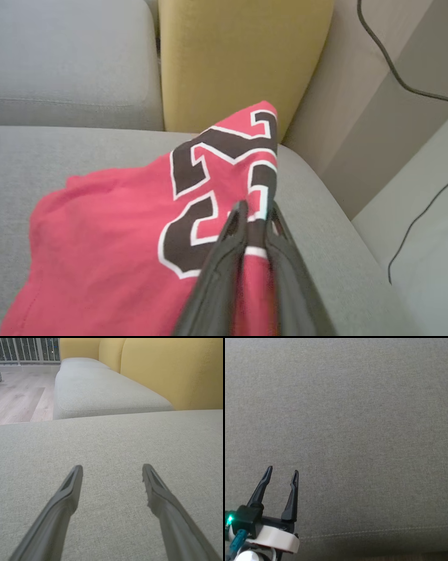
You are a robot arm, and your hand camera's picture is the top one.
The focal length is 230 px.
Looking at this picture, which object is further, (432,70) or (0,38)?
(0,38)

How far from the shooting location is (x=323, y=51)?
47.4 centimetres

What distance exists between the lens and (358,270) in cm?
26.7

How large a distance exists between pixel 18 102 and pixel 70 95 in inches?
3.76

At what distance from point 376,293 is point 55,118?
601mm

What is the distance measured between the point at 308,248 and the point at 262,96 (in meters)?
0.335

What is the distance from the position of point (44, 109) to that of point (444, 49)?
68.8cm

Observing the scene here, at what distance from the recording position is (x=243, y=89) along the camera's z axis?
0.482 metres

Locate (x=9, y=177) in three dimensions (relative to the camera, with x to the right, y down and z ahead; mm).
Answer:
(-257, 12, 297)

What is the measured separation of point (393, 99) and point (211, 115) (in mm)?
353

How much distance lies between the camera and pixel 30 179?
0.979ft

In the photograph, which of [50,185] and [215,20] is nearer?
[50,185]

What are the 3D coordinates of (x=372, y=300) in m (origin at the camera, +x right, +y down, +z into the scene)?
(0.173, 0.156, 0.238)

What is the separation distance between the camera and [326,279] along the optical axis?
0.823 feet

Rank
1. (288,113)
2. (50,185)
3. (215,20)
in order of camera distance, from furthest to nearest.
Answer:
(288,113) → (215,20) → (50,185)

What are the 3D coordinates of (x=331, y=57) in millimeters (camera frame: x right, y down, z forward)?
(221, -226, 465)

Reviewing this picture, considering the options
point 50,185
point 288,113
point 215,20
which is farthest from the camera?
point 288,113

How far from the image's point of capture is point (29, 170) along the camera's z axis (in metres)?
0.311

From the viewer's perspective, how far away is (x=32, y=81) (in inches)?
18.39

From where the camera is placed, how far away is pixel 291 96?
1.651ft

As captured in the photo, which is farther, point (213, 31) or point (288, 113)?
point (288, 113)

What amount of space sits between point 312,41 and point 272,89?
0.112 meters

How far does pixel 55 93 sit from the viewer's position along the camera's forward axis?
0.465 m
